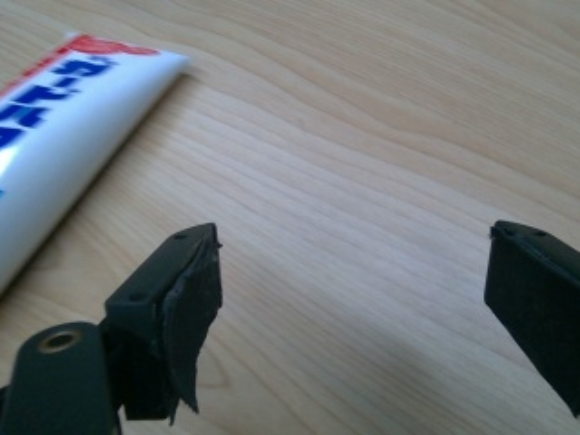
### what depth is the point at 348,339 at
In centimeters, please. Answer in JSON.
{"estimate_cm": 13.0}

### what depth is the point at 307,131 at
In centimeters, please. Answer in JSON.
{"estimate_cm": 17.3}

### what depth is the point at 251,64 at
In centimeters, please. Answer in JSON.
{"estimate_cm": 19.4}

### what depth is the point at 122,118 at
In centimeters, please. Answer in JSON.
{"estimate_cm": 16.0}

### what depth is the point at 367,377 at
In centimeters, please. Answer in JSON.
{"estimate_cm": 12.5}

